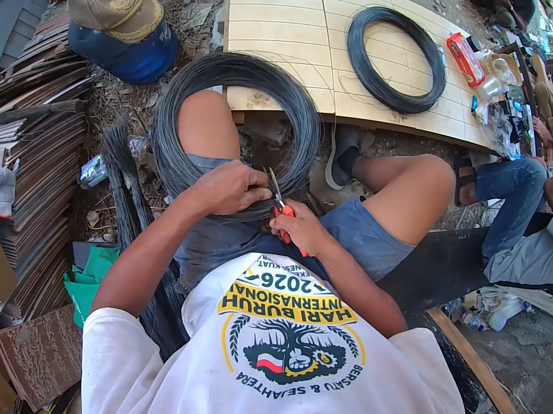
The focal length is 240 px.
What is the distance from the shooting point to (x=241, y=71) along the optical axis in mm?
460

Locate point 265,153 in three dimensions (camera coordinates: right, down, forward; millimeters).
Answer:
(-36, -180, 805)

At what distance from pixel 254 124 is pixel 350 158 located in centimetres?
31.8

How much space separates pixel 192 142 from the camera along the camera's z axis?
0.40 metres

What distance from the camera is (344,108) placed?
534 millimetres

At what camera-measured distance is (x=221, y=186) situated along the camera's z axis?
0.35 metres

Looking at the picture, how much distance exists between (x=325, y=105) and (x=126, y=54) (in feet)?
1.96

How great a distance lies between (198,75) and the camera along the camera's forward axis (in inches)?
16.31

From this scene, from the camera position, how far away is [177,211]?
0.33 m

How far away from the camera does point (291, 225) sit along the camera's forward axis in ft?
1.31

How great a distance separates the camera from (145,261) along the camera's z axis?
0.980ft

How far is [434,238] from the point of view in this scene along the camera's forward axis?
716 millimetres

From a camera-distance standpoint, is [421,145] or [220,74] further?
[421,145]

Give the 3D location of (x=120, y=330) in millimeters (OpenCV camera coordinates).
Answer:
(-197, 160, 232)

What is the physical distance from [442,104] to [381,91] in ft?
0.87

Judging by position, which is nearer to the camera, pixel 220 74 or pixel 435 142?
pixel 220 74

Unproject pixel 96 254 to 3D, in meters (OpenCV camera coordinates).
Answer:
(-0.456, 0.123, 0.480)

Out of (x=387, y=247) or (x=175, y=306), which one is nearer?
(x=387, y=247)

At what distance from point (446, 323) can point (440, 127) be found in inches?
30.88

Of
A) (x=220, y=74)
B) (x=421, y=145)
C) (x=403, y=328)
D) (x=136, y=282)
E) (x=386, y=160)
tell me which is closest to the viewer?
(x=136, y=282)

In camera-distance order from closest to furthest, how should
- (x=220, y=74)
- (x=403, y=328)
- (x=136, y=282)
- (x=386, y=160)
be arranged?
(x=136, y=282), (x=403, y=328), (x=220, y=74), (x=386, y=160)

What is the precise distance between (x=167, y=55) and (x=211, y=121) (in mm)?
484

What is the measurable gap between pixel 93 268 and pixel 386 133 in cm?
109.4
